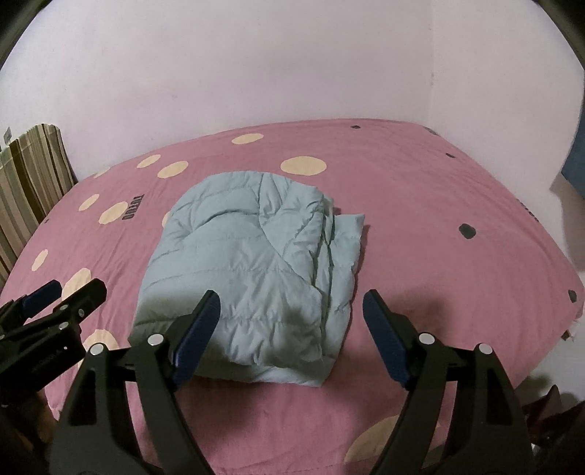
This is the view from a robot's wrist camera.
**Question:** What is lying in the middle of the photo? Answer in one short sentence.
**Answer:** It is a rumpled, folded piece of grey-blue cloth.

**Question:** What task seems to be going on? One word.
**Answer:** Folding

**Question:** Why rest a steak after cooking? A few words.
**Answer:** To keep it juicy

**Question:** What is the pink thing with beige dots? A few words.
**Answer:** A broad, cloth-like surface

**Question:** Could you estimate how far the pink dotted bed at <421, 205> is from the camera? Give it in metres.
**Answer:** 0.378 m

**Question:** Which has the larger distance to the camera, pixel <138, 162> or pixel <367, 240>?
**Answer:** Pixel <138, 162>

